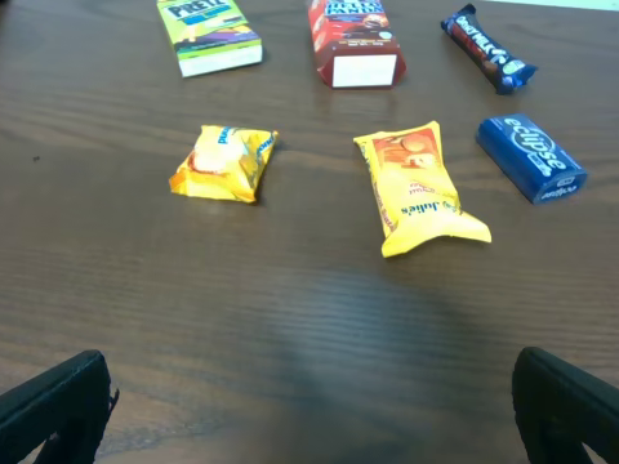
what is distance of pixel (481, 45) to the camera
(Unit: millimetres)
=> 404 mm
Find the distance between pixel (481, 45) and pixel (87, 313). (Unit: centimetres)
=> 40.7 cm
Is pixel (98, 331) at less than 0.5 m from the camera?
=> Yes
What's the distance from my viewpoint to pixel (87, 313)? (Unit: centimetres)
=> 23.2 cm
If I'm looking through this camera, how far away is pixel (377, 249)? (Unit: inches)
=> 10.6 in
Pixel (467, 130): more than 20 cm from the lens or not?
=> Yes
